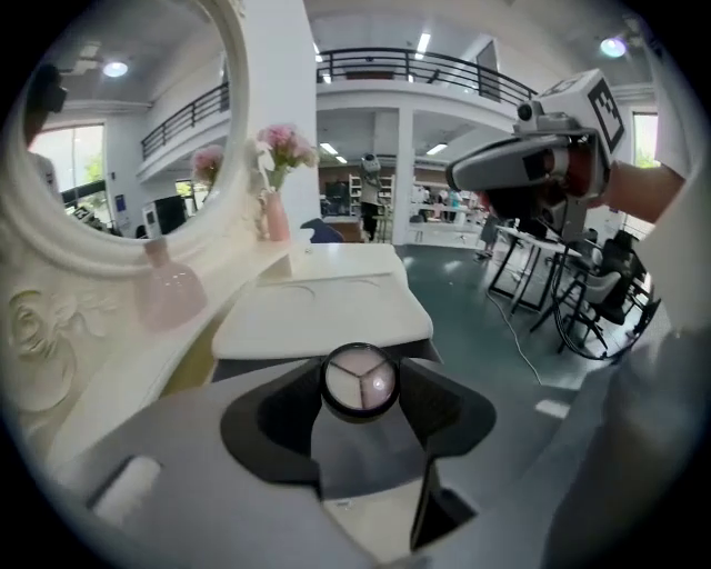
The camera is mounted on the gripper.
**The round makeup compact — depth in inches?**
approximately 3.4 inches

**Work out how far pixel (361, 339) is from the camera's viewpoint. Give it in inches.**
approximately 6.7 inches

